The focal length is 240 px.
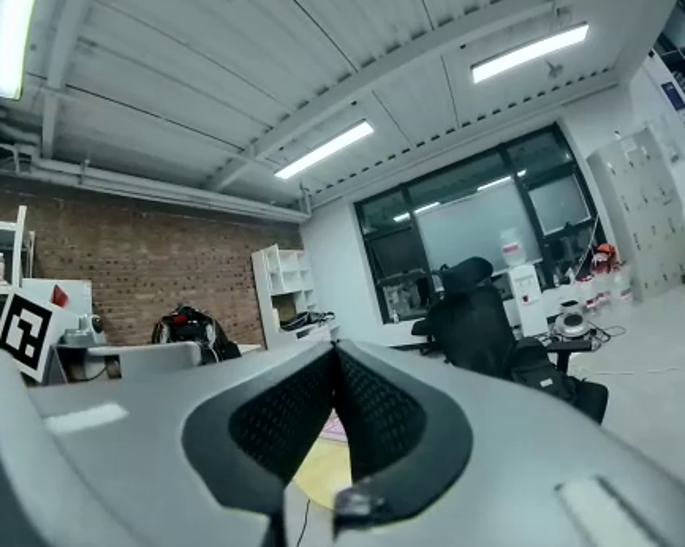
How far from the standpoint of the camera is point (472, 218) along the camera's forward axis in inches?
127.24

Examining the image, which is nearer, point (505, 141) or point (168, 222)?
point (168, 222)

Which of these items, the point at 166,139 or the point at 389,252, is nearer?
the point at 166,139

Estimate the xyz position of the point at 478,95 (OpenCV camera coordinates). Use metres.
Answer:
(1.632, -1.996, 2.059)

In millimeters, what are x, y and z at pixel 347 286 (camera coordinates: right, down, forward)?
(79, 225, 3969)

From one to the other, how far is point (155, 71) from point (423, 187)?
3.708 meters

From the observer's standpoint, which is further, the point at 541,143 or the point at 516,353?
the point at 541,143

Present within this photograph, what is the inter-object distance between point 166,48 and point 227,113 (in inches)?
31.96

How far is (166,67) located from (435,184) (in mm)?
3701

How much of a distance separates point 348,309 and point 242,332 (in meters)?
1.695

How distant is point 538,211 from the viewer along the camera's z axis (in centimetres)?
273.1

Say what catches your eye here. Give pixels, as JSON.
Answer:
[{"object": "table", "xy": [315, 467]}]

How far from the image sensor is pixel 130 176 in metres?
1.708

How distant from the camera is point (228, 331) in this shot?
2.884 meters

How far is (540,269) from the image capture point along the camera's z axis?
279.6cm

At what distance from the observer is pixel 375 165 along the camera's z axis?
346.9cm

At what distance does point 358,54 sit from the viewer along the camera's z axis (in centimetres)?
137.5

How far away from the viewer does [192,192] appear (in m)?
2.298
